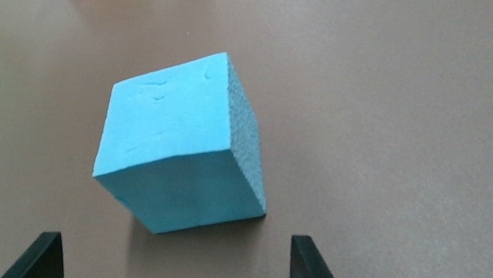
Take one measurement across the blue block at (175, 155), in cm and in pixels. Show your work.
Actual span ≈ 8.1 cm
Opposite edges: (162, 69), (187, 228)
Apparent span = √((187 − 162)² + (228 − 69)²) = 161 px
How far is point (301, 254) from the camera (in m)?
0.13
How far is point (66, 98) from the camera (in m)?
0.32
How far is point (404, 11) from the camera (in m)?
0.25
